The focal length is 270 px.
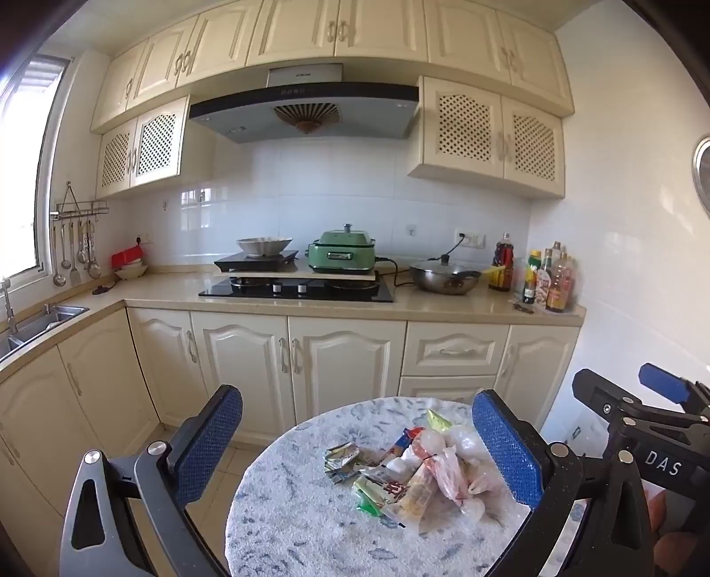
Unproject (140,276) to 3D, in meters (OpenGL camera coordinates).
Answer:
(-1.294, 0.203, -1.293)

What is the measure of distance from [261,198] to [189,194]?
0.467 metres

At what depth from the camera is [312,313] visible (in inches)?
35.20

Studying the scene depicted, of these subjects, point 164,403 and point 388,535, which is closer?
point 388,535

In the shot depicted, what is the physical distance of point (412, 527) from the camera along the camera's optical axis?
285 mm

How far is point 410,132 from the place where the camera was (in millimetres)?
1067

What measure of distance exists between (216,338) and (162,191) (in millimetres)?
1094

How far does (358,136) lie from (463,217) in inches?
26.38

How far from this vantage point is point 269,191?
4.196 ft

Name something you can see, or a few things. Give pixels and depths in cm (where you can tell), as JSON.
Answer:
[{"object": "black hob", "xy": [297, 289], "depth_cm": 101.7}, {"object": "steel wok", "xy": [444, 275], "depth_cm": 101.3}, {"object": "sink", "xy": [40, 320]}, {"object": "cream kitchen counter", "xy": [178, 298], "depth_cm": 92.3}, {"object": "green cooker", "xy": [344, 251], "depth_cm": 91.3}]

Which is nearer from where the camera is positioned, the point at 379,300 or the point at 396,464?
the point at 396,464

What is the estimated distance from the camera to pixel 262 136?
44.32 inches

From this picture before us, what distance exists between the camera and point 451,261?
1374 millimetres

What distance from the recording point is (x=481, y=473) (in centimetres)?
33.4

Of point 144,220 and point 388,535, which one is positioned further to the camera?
point 144,220

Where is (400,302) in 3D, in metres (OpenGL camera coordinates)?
(0.156, 0.026, -0.963)

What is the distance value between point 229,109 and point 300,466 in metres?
1.114

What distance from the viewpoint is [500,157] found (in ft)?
3.032
